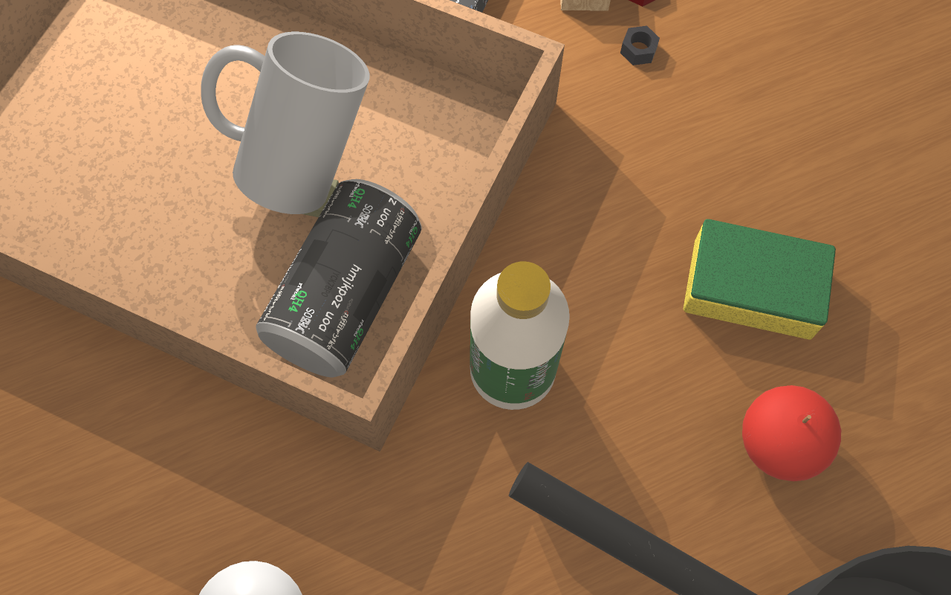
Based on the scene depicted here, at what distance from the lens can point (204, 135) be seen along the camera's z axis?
77.9cm

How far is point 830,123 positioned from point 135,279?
529 millimetres

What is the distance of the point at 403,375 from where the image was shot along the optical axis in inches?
26.00

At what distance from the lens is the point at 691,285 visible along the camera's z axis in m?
0.71

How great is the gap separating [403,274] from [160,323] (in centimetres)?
17.5

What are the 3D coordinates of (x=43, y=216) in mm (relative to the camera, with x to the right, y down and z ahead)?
(-314, -59, 752)

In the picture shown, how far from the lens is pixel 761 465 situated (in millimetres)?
662

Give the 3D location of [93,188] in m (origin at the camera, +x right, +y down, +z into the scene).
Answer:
(-0.280, -0.080, 0.762)

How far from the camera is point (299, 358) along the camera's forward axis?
0.69 metres

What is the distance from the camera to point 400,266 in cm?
70.3

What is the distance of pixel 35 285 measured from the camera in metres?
0.71

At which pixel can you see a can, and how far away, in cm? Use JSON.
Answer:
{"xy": [339, 277], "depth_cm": 66.6}

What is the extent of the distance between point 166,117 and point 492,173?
270 mm

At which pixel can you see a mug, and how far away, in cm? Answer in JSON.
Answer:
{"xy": [290, 117], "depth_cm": 65.8}

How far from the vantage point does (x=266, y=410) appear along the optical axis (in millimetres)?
702

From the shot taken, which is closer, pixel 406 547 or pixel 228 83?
pixel 406 547

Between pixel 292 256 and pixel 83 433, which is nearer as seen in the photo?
pixel 83 433

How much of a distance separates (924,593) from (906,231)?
259 millimetres

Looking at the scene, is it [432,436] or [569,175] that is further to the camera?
[569,175]
